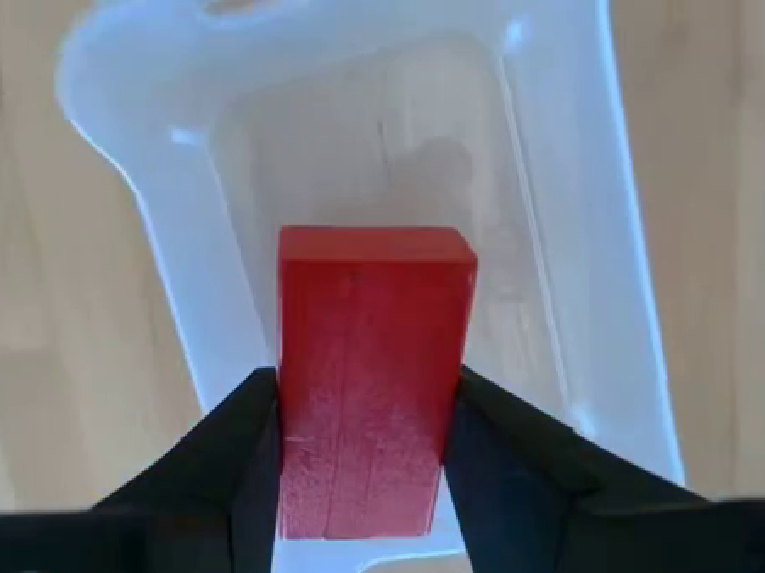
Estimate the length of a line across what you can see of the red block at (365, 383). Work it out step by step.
Physical span ≈ 2.8 cm
Endpoints: (279, 383), (455, 383)
Apparent span = 455 - 279 = 176 px
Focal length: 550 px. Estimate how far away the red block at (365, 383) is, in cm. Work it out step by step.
Distance from the camera = focal length · physical span / apparent span = 550 · 2.8 / 176 = 8.8 cm
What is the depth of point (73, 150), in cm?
23.9
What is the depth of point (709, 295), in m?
0.200
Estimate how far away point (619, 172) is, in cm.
19.8
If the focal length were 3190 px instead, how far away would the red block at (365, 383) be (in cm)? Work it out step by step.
Distance from the camera = focal length · physical span / apparent span = 3190 · 2.8 / 176 = 50.8 cm
